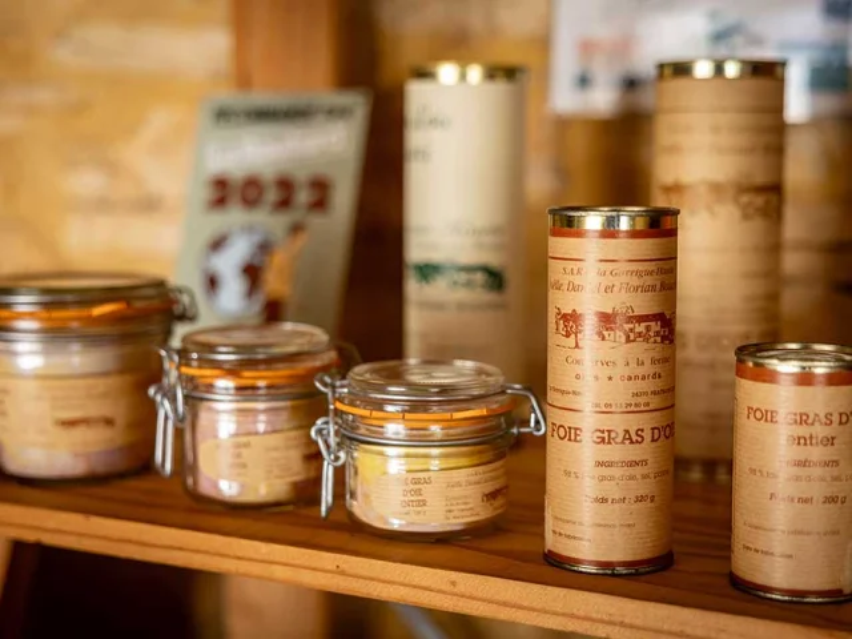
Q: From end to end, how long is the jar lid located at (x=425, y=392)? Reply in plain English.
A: around 7.7 centimeters
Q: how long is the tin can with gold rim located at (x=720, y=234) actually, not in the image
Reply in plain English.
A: About 19.7 centimeters.
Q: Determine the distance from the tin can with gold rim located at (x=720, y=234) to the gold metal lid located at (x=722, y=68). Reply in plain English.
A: I get 7.8 centimeters.
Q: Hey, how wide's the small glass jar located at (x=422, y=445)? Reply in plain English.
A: About 9.6 centimeters across.
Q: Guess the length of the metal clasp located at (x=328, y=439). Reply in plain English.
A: Approximately 6.3 centimeters.
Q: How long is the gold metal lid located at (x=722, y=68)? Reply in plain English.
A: Around 6.0 centimeters long.
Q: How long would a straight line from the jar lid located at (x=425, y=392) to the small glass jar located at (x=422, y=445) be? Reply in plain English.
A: roughly 2.4 centimeters
